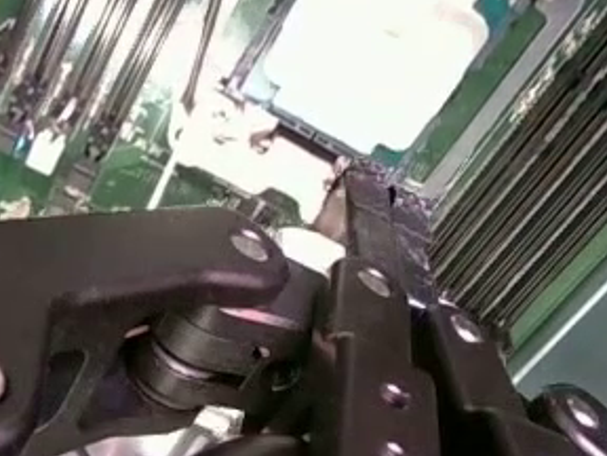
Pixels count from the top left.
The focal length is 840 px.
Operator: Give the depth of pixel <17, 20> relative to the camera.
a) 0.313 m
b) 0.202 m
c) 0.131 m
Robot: b
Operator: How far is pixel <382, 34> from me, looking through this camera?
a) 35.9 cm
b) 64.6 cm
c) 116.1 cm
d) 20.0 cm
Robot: d
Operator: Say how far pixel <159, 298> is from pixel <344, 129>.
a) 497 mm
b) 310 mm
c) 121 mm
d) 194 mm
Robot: c
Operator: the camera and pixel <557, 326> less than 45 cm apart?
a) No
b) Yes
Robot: b
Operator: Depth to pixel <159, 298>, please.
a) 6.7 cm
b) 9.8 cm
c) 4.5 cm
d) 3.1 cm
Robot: b
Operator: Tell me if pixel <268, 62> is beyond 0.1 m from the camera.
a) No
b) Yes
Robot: b
